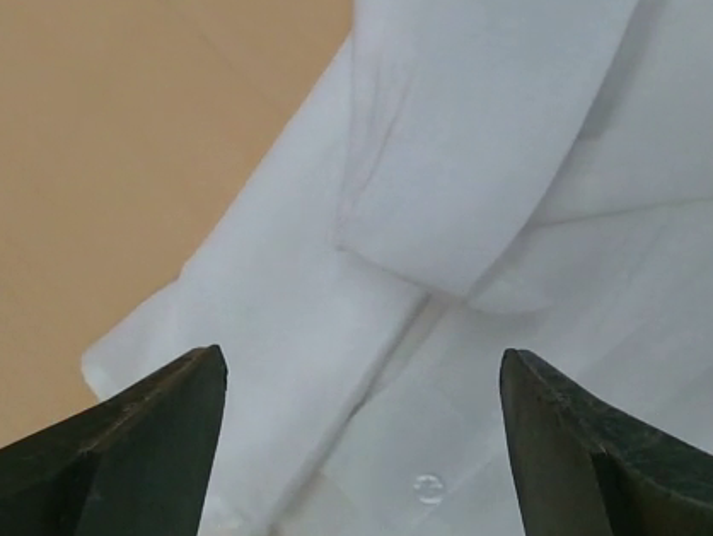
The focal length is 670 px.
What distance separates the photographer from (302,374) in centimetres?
24.5

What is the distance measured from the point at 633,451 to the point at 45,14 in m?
0.303

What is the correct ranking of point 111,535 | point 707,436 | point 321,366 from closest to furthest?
point 111,535 < point 707,436 < point 321,366

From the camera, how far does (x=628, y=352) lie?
8.34 inches

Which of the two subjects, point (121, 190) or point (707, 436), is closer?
point (707, 436)

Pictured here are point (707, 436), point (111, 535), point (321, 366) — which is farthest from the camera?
point (321, 366)

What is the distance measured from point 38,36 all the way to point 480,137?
0.202m

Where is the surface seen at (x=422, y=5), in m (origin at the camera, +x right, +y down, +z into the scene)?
(0.023, -0.091, 0.234)

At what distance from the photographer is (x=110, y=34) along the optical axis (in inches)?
11.23

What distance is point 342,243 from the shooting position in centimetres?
24.2

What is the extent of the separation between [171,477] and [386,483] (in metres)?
0.143

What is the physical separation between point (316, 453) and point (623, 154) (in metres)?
0.148

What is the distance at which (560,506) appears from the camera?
0.093 metres

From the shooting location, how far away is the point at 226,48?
26.7 cm

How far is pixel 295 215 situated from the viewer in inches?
9.79

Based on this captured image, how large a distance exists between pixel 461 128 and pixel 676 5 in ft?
0.251

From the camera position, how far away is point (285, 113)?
25.8cm

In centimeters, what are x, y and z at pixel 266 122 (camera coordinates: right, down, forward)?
(-3.4, -5.6, 26.1)

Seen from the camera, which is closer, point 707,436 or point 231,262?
point 707,436

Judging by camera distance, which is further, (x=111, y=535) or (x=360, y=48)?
(x=360, y=48)

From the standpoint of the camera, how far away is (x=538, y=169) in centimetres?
22.0

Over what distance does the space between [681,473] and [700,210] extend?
15.3cm

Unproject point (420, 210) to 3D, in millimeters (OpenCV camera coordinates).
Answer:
(22, -20, 233)
